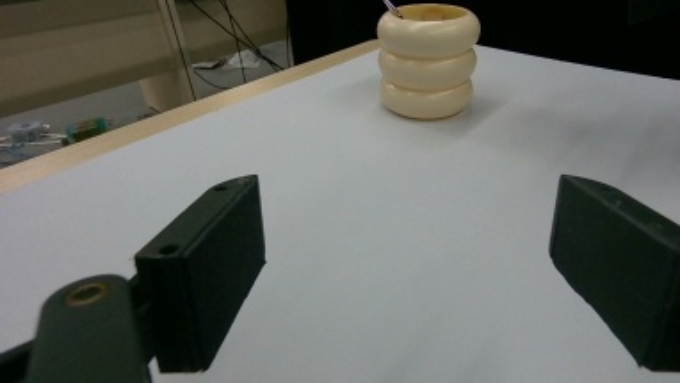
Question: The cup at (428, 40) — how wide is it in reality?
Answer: About 0.097 meters.

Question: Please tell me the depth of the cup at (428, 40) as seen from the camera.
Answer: I'd say 0.356 meters.

